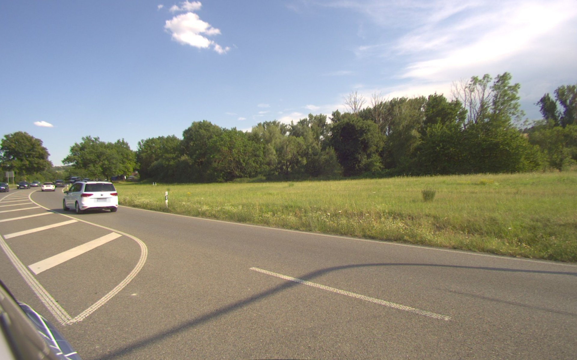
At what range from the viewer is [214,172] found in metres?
77.5

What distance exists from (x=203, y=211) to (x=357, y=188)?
923cm

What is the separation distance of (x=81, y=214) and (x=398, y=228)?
15.1 metres

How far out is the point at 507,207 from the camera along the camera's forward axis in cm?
872

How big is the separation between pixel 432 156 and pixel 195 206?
3752 cm

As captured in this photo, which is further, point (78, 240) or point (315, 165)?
point (315, 165)

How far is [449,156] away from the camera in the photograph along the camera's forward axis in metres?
41.4

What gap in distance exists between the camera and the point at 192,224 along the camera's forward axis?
1122 cm

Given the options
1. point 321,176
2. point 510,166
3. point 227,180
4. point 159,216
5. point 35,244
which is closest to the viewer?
point 35,244

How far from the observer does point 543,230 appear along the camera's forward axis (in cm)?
689

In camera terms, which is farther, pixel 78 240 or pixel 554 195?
pixel 554 195

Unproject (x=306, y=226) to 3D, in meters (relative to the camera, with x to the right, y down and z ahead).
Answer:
(0.79, 1.58, 10.28)

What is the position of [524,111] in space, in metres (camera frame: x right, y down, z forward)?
(30.59, -8.42, 38.16)

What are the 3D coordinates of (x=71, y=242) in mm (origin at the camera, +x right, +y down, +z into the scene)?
(-5526, 1607, 7791)

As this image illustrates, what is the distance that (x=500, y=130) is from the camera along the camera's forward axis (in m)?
37.4

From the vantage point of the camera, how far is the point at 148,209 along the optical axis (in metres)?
17.7

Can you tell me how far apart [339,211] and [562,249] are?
587 centimetres

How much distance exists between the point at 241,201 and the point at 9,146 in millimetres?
96191

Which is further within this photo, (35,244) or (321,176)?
(321,176)

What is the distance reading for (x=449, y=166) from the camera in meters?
41.3

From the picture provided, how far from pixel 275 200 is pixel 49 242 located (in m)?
8.96

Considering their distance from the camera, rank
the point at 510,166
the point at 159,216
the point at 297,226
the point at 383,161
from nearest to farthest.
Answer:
the point at 297,226 < the point at 159,216 < the point at 510,166 < the point at 383,161

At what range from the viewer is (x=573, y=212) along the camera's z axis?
7.74 metres
